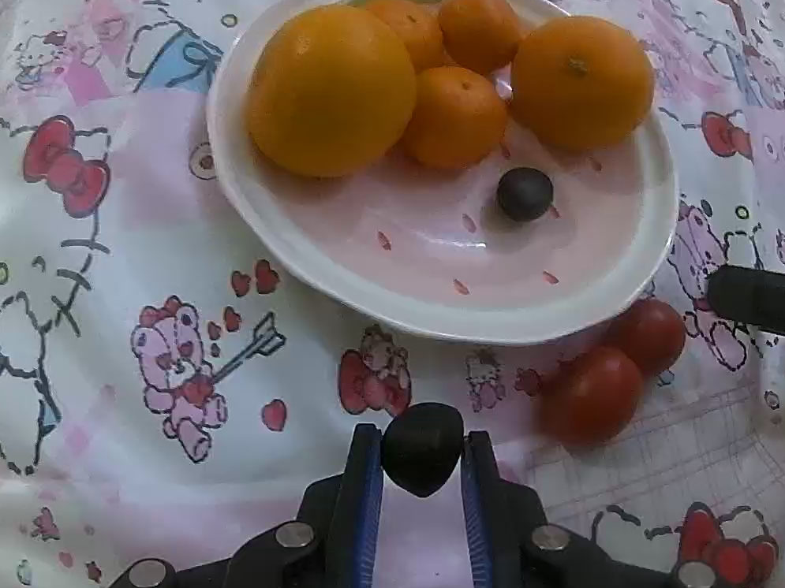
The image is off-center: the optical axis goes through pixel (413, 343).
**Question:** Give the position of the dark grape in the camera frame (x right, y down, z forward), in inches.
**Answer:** (0.0, 1.2, 4.4)

